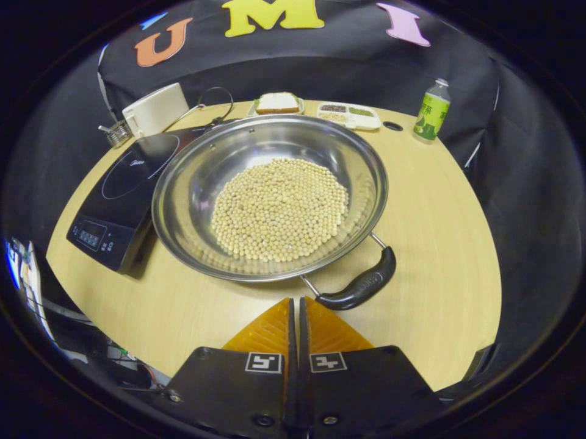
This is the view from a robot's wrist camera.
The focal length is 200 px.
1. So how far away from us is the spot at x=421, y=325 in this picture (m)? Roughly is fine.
0.16 metres
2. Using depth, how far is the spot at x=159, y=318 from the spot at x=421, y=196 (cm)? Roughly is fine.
44 centimetres
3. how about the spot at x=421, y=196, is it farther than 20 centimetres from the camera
yes
